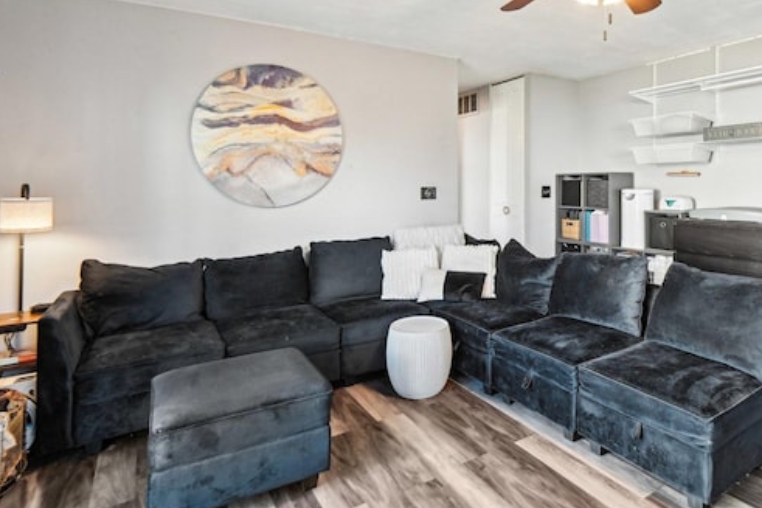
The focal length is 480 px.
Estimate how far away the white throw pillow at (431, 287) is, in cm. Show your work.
Edge pixels: (431, 268), (431, 301)
Physical size ≈ 24.9 cm
Size in pixels = 301 - 268 = 33 px
Depth = focal length * physical size / size in pixels = 480 * 24.9 / 33 = 362.2 cm
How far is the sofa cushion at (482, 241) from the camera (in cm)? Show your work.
Edge pixels: (464, 238), (499, 243)
Physical size ≈ 33.1 cm
Size in pixels = sqrt((499 - 464)^2 + (243 - 238)^2) = 35 px
Depth = focal length * physical size / size in pixels = 480 * 33.1 / 35 = 453.9 cm
